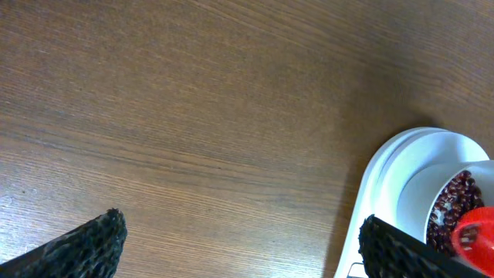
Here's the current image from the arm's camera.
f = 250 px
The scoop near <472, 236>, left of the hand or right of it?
Easy: right.
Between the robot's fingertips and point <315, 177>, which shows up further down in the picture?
The robot's fingertips are further down in the picture.
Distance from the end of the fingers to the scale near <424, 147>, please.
approx 242 mm
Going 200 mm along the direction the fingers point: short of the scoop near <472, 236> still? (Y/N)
N
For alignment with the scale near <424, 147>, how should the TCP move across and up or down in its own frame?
Go 181 mm to the right and 46 mm down.
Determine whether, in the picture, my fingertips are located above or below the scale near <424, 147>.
In the picture, the fingertips are below the scale near <424, 147>.
